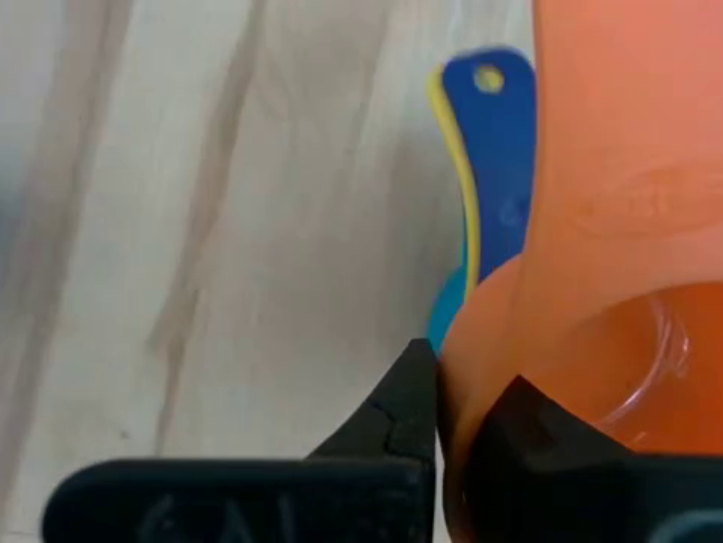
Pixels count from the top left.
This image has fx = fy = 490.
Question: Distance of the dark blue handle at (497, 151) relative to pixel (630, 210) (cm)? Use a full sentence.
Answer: Going straight from pixel (630, 210) to the dark blue handle at (497, 151) covers 7.5cm.

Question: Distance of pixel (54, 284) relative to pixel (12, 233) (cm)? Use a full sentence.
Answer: Going straight from pixel (12, 233) to pixel (54, 284) covers 2.4cm.

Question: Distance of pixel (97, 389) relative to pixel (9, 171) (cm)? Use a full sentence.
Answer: Going straight from pixel (9, 171) to pixel (97, 389) covers 8.6cm.

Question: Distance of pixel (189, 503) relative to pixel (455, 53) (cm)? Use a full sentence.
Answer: Going straight from pixel (455, 53) to pixel (189, 503) covers 20.0cm.

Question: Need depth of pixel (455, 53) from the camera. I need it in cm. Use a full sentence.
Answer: The estimated depth of pixel (455, 53) from the camera is 19.8cm.

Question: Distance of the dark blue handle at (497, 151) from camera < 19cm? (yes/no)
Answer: Yes

